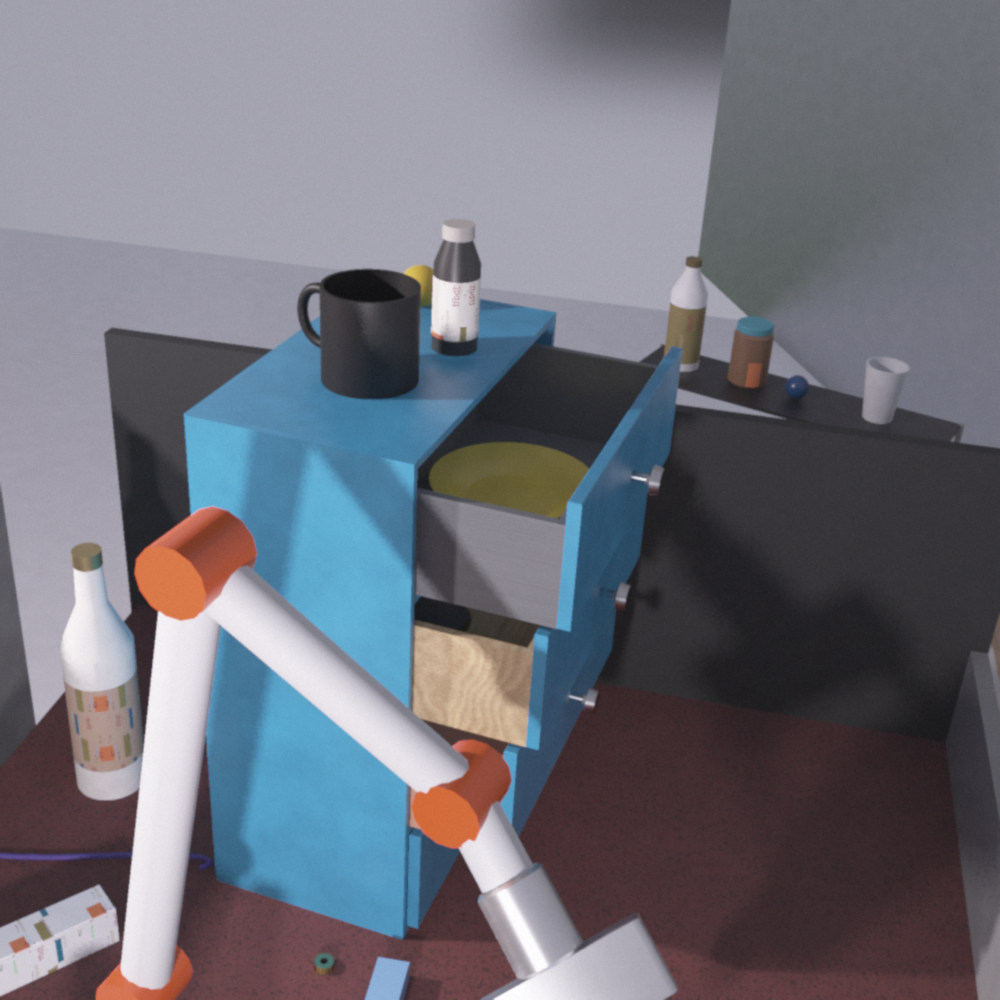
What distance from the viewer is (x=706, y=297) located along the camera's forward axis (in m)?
2.449

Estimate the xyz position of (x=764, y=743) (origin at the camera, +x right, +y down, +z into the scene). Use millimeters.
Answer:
(323, 297, 1616)

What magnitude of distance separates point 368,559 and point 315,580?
0.061 m

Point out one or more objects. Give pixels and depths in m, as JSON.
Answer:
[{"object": "gear", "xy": [324, 964], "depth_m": 1.272}]

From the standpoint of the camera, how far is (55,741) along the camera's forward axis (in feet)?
5.084

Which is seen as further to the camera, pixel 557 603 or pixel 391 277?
pixel 391 277

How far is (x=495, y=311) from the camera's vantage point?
4.491 ft

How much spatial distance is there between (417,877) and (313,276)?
4608 millimetres

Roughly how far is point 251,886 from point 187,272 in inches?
180.44

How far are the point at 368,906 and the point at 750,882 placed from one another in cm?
40.9

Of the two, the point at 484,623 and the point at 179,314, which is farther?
the point at 179,314

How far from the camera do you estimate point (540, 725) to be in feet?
3.768

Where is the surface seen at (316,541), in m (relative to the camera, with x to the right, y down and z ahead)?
(-0.156, 0.035, 1.128)

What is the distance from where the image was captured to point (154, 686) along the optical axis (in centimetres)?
91.0

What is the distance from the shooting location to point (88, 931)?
1265 millimetres

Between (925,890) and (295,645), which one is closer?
(295,645)

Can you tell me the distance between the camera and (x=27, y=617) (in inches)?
131.34

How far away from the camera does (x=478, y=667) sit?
114.6 centimetres
